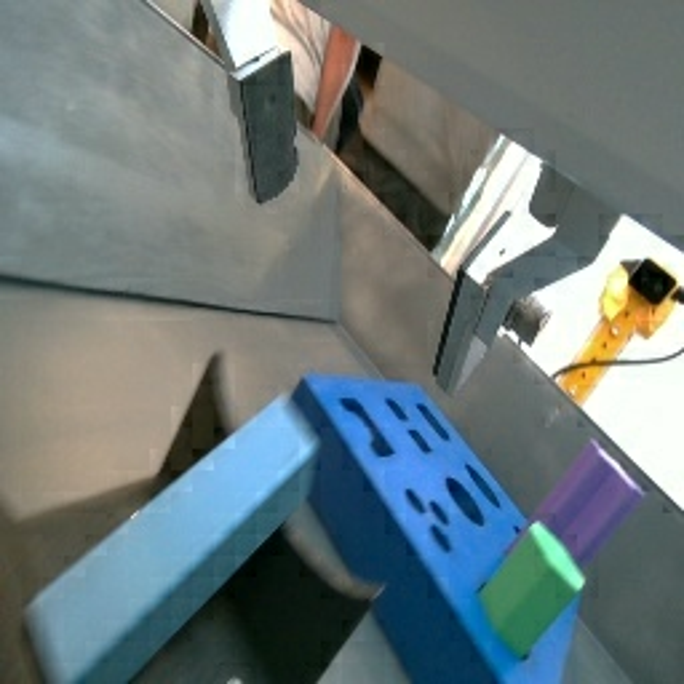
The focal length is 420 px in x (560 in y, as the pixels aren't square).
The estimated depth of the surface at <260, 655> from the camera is 200 mm.
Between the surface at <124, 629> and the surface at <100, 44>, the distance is 347 mm.
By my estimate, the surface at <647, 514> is 484 mm from the camera.
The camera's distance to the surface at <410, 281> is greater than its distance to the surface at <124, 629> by 497 mm.
